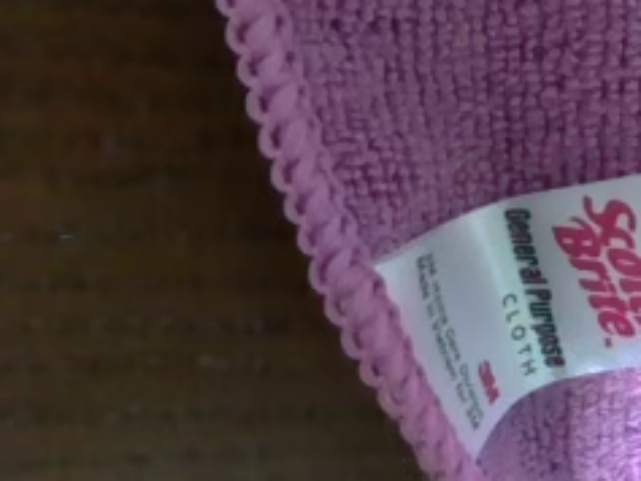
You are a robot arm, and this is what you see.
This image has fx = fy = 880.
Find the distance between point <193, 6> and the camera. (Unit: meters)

0.079 metres.

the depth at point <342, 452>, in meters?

0.094 metres.

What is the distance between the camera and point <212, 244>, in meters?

0.086 metres.

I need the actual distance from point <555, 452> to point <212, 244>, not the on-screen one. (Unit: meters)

0.043 metres.

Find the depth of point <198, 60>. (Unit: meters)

0.081 metres.

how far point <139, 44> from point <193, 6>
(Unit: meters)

0.005 metres.

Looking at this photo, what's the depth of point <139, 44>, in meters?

0.080 metres.

